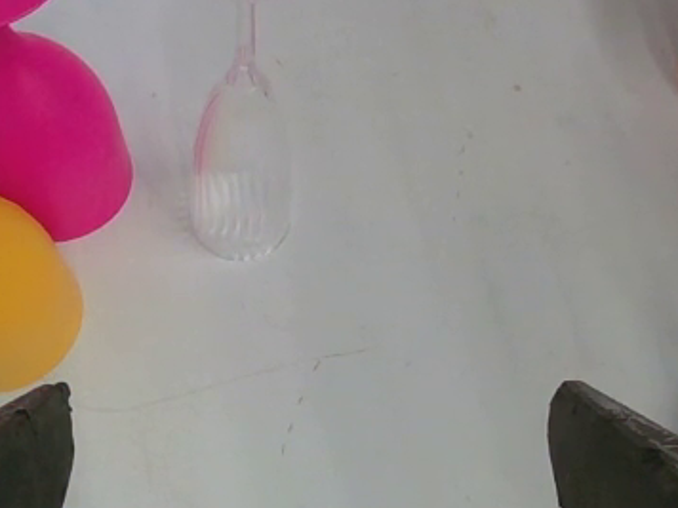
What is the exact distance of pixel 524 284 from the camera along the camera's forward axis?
1.474 feet

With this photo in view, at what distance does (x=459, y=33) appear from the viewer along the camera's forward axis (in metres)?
0.513

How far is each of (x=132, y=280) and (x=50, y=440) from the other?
0.297 m

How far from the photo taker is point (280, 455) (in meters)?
0.396

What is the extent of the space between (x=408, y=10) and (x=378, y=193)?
5.12 inches

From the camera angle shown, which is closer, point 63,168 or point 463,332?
point 63,168

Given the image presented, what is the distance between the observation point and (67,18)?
483mm

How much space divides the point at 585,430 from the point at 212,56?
1.315 ft

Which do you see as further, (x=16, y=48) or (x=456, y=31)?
(x=456, y=31)

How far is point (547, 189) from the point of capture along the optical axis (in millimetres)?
476

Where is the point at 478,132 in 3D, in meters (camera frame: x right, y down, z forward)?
(0.081, -0.070, 0.485)

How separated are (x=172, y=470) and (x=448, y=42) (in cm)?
30.1

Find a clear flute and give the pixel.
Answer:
[242, 168]

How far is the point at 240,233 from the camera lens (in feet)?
1.366

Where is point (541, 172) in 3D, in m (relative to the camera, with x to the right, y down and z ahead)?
(0.117, -0.047, 0.479)

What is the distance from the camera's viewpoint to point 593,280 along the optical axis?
0.455 meters

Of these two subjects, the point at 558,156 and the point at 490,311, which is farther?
the point at 558,156

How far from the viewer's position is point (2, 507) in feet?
0.366
